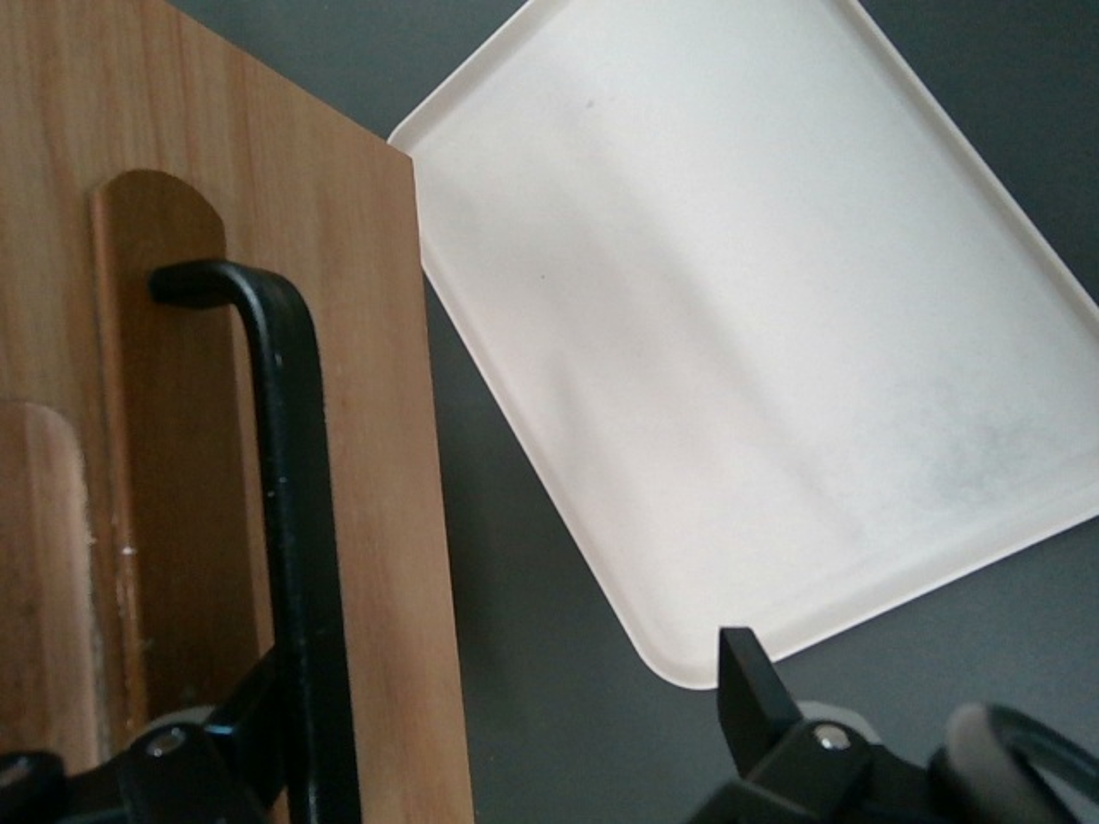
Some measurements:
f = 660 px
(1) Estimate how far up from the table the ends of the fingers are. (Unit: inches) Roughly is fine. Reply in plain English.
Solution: To bring its tips level with the table, the hand must descend 9 inches.
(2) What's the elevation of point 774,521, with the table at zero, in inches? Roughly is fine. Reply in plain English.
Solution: Relative to the table, the height of point 774,521 is 0 inches.
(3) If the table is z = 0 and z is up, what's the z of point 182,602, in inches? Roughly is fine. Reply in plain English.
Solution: Measured up from the table, point 182,602 is at 10 inches.
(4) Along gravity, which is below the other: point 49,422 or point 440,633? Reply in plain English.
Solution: Of point 49,422 and point 440,633, point 440,633 is lower.
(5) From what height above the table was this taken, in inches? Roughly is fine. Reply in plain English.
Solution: The camera is 14 inches above the table.
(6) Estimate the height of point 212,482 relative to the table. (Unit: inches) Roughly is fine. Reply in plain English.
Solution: Relative to the table, the height of point 212,482 is 10 inches.
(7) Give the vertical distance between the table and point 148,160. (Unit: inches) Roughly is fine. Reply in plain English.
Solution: Relative to the table, the height of point 148,160 is 10 inches.
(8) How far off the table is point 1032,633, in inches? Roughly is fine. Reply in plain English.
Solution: Measured up from the table, point 1032,633 is at 0 inches.
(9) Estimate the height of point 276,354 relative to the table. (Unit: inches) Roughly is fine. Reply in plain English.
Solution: Point 276,354 is 11 inches above the table.
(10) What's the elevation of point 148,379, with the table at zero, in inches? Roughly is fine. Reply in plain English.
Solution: Relative to the table, the height of point 148,379 is 10 inches.
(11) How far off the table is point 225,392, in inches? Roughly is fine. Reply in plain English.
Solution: Point 225,392 is 10 inches above the table.
